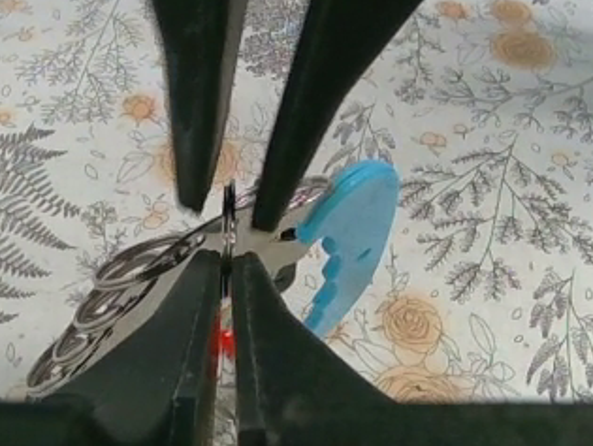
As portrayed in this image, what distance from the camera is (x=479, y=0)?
498mm

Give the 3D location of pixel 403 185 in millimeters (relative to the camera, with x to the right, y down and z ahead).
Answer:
(55, -20, 386)

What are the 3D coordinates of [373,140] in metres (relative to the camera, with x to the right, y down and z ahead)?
(0.042, -0.046, 0.407)

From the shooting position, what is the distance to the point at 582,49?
0.467m

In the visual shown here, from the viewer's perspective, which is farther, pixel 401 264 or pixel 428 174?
pixel 428 174

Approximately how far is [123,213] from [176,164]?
250 millimetres

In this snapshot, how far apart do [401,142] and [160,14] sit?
318mm

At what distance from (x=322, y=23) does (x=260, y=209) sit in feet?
0.143

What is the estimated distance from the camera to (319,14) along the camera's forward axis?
3.73 inches

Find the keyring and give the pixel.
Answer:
(228, 217)

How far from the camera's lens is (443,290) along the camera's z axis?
0.345 metres

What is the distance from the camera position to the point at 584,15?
1.608ft

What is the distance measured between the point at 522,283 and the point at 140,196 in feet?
0.625

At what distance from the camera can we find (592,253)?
0.363m

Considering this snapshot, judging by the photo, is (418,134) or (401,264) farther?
(418,134)

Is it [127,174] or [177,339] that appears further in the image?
[127,174]

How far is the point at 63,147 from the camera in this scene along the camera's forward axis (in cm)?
39.2

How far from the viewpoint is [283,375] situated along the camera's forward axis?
87 millimetres
